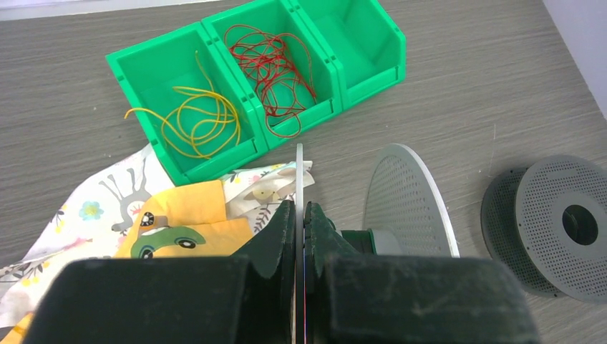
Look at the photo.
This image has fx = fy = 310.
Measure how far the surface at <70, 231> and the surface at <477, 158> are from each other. Approx. 22.5 in
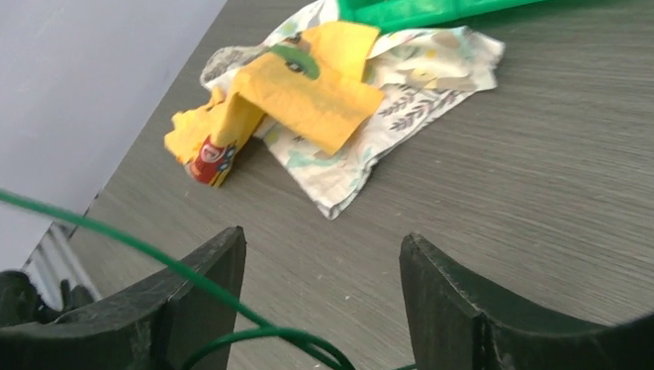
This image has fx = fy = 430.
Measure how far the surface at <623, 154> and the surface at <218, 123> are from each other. Approx. 12.8 in
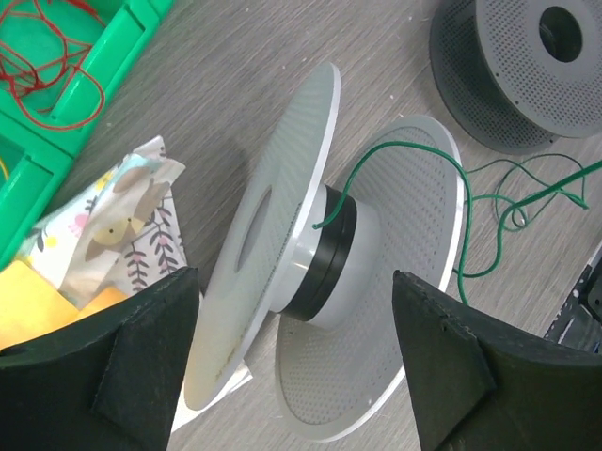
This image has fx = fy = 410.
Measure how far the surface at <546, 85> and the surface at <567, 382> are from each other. Approx. 15.5 in
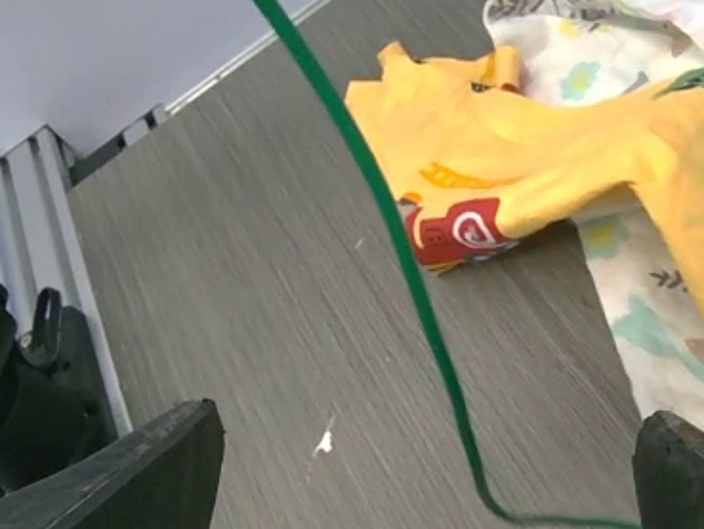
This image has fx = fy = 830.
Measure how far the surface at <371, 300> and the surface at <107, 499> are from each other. Approx. 14.1 in
